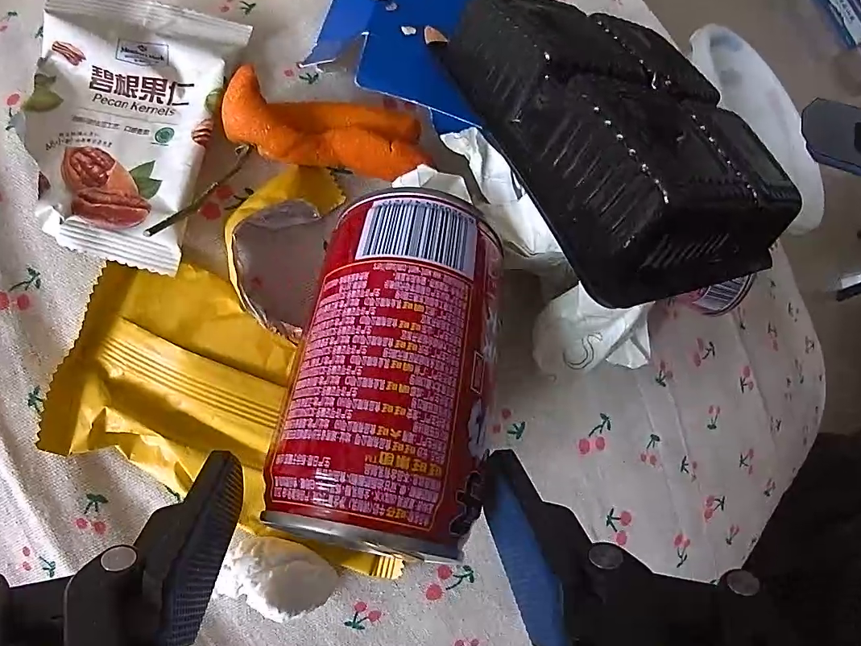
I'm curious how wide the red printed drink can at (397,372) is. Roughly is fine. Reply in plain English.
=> To fit around the red printed drink can at (397,372), the fingers should spread 4 cm.
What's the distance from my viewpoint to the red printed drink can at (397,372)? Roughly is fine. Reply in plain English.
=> Measured from the camera, the red printed drink can at (397,372) is 10 cm away.
